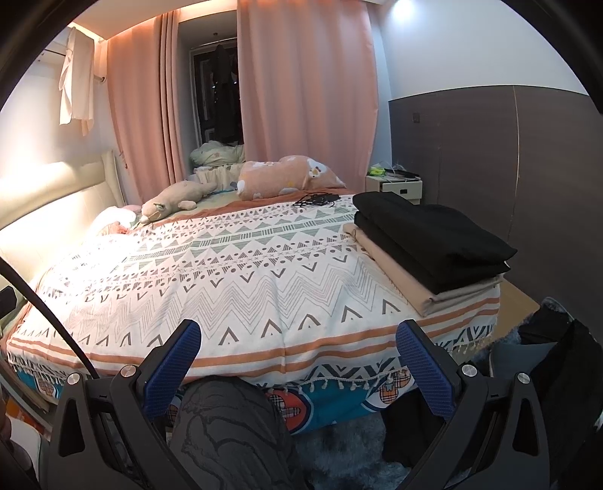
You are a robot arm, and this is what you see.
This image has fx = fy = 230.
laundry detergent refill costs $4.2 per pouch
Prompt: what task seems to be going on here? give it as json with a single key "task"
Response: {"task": "folding and stacking fabric items on a bed"}

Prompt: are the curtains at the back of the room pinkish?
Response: yes, the curtains are a soft pink.

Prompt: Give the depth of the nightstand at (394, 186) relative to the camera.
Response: about 1.78 m

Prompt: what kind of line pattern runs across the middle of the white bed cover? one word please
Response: zigzag

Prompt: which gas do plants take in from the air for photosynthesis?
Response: carbon dioxide

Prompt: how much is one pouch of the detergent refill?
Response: one pouch costs $4.2.

